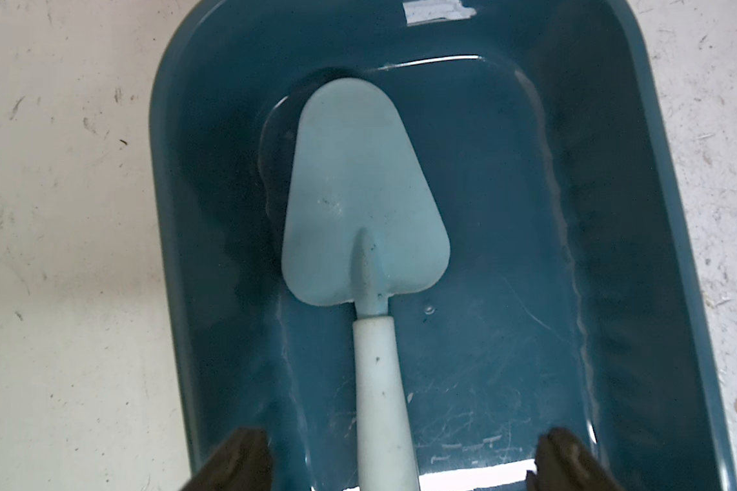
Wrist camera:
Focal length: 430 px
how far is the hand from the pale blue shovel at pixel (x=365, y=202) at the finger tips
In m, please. 0.111
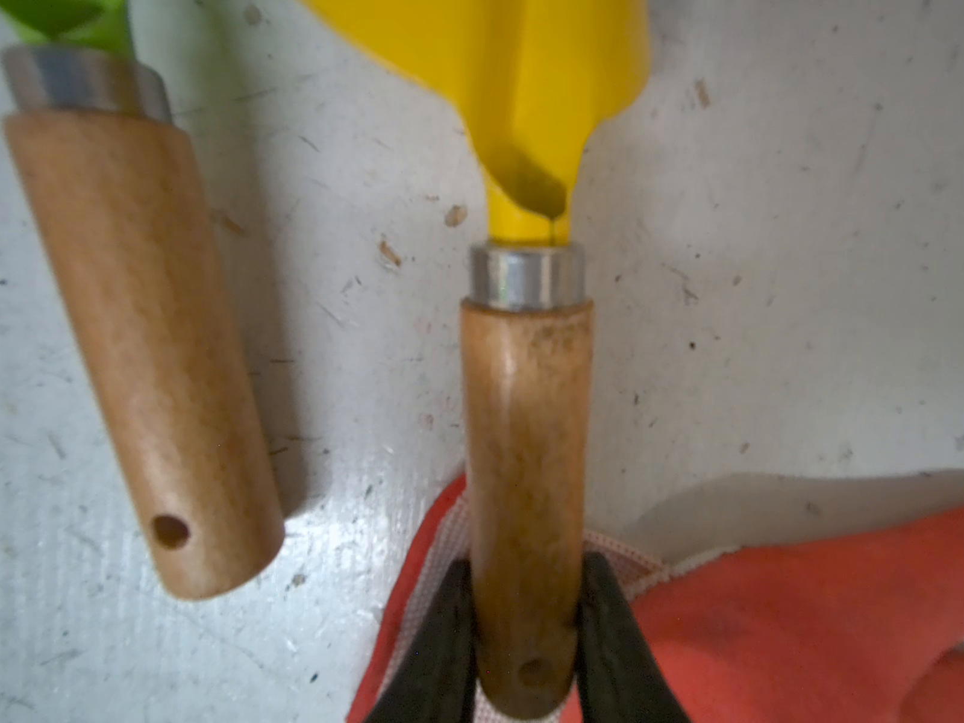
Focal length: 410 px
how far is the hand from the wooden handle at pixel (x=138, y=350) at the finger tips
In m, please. 0.086
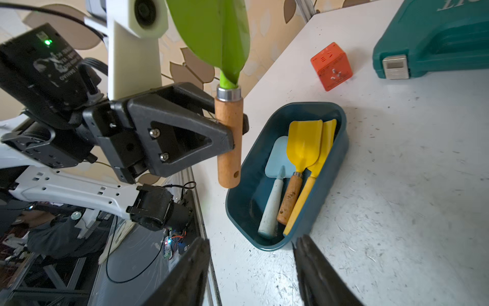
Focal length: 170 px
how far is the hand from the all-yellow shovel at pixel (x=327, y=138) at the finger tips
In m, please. 0.253
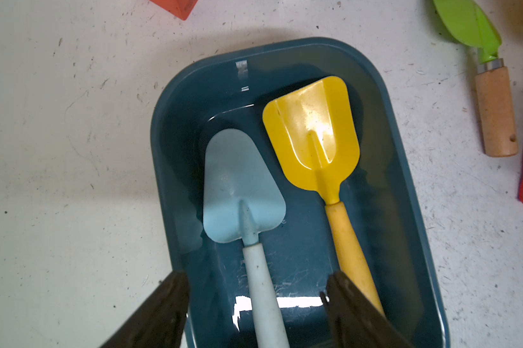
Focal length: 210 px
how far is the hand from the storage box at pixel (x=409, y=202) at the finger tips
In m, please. 0.127
